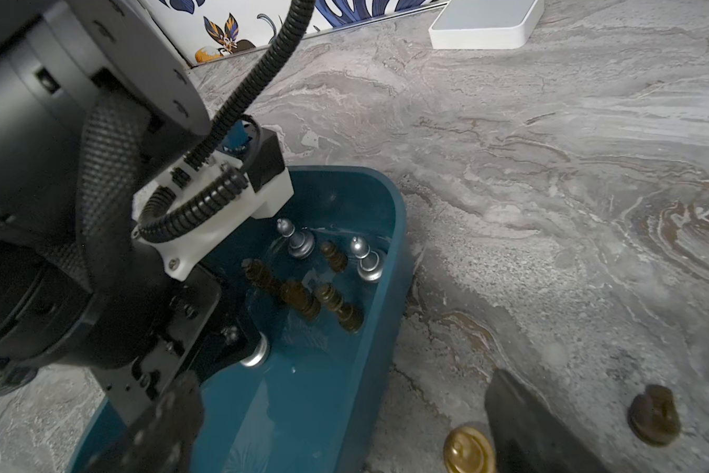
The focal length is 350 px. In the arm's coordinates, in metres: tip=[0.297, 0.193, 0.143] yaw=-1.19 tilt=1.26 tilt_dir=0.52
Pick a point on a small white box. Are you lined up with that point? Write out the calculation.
Small white box: pixel (489, 20)
Spot straight below the gripper: (443, 468)
Offset right in the image ≈ 0.119 m
Offset up in the image ≈ 0.352 m
Image right, in the arm's axes = (cos(yaw), sin(yaw)) = (cos(-1.19), sin(-1.19)) = (0.372, -0.928)
Image up, in the arm's axes = (-sin(yaw), cos(yaw)) = (0.928, 0.372)
Move = offset right × image right + offset up × image up = 0.119 × (0.372, -0.928) + 0.352 × (0.928, 0.372) = (0.371, 0.021) m
New position = tip + move = (0.297, 0.193) + (0.371, 0.021) = (0.668, 0.214) m
Length of the move = √(0.371² + 0.021²) = 0.372 m
Lined up (within 0.02 m)? 0.372 ≥ 0.02, so no
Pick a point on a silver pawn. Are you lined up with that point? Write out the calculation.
Silver pawn: pixel (301, 238)
Spot straight below the gripper: (443, 468)
Offset right in the image ≈ -0.095 m
Offset up in the image ≈ 0.156 m
Image right, in the arm's axes = (cos(yaw), sin(yaw)) = (cos(-1.19), sin(-1.19)) = (0.372, -0.928)
Image up, in the arm's axes = (-sin(yaw), cos(yaw)) = (0.928, 0.372)
Move = offset right × image right + offset up × image up = -0.095 × (0.372, -0.928) + 0.156 × (0.928, 0.372) = (0.109, 0.146) m
New position = tip + move = (0.297, 0.193) + (0.109, 0.146) = (0.406, 0.339) m
Length of the move = √(0.109² + 0.146²) = 0.182 m
Lined up (within 0.02 m)? 0.182 ≥ 0.02, so no
